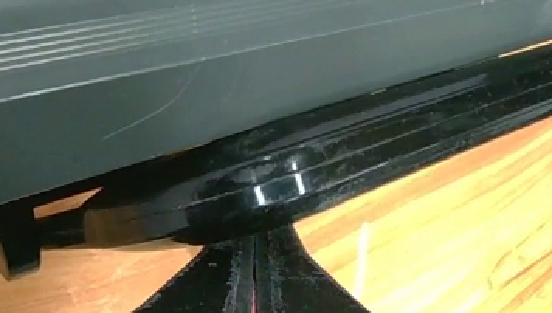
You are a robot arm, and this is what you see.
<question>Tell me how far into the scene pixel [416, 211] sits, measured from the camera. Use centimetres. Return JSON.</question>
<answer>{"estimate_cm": 25.7}</answer>
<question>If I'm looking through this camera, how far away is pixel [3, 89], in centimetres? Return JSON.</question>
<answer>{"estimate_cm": 7.3}</answer>
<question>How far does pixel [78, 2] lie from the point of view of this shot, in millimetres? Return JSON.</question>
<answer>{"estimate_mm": 78}</answer>
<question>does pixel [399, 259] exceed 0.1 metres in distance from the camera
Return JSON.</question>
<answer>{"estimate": true}</answer>
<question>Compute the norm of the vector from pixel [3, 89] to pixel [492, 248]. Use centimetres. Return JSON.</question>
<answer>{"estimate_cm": 24.8}</answer>
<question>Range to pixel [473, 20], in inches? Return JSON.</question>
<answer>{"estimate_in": 4.9}</answer>
